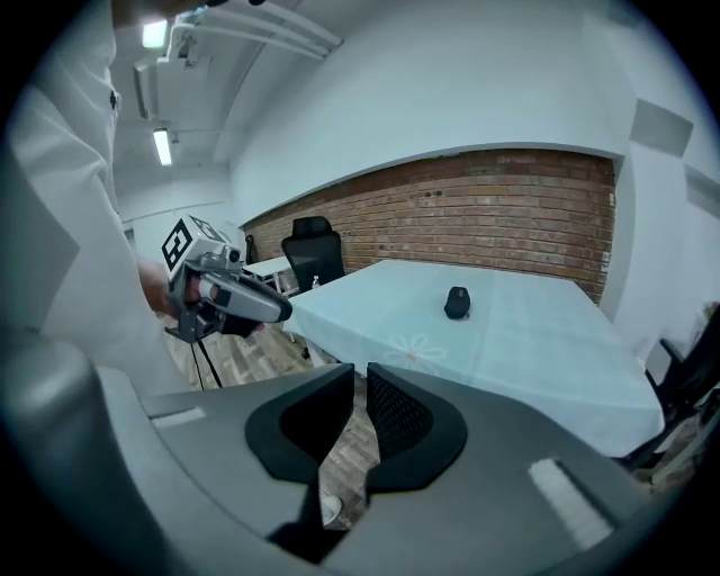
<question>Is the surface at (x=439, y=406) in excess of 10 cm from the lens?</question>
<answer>No.</answer>
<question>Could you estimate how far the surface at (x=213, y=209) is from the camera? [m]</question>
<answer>3.033 m, roughly.</answer>
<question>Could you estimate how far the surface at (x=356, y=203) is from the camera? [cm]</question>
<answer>138.1 cm, roughly.</answer>
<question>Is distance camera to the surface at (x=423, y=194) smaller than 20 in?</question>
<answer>No.</answer>
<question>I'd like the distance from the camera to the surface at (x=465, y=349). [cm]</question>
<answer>Estimated at 36.9 cm.</answer>
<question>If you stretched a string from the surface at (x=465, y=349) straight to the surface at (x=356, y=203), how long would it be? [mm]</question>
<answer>Around 1355 mm, point to point.</answer>
